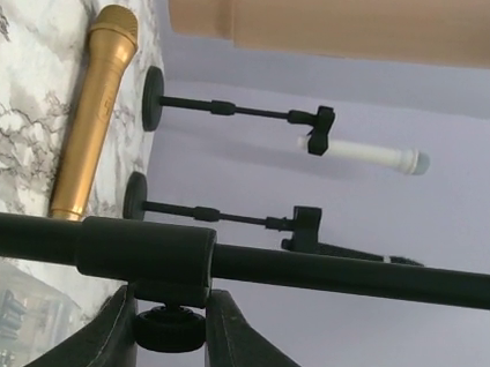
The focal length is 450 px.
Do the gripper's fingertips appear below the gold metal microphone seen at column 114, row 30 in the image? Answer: Yes.
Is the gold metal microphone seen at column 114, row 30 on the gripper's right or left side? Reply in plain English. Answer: Left, no doubt.
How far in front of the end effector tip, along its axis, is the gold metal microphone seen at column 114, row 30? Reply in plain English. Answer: It's 13.8 in.
